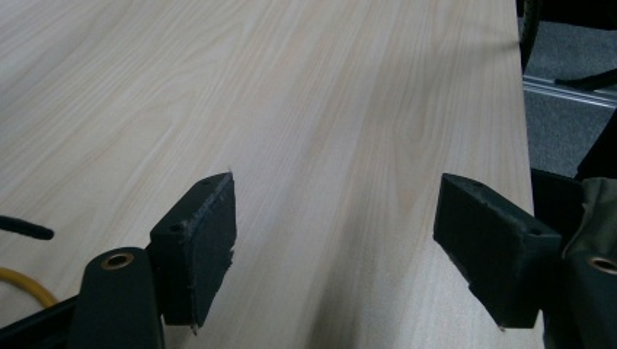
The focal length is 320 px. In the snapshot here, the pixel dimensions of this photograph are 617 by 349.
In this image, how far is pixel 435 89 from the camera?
23.5cm

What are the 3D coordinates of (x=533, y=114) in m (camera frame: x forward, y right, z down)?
(1.136, 0.814, -0.220)

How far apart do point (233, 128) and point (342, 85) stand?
0.288ft

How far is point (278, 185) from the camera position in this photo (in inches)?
7.40

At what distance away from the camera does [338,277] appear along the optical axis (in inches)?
6.22

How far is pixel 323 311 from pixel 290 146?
102 millimetres

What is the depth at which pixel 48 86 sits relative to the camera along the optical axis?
236 millimetres

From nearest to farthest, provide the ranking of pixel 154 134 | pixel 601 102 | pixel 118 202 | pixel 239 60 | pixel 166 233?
pixel 166 233
pixel 118 202
pixel 154 134
pixel 239 60
pixel 601 102

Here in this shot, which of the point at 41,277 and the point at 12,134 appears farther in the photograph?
the point at 12,134

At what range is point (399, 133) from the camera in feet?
0.69

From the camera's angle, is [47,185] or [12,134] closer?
[47,185]

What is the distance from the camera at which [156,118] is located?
8.59 inches

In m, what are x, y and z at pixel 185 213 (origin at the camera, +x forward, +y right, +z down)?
(0.076, -0.030, 0.009)

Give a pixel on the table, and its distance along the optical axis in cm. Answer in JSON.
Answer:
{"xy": [313, 93], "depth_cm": 23.2}

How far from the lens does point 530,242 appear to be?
0.07 metres

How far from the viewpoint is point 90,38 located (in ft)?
0.89

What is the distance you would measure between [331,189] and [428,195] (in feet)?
0.19

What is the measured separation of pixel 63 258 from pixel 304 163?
0.14 m
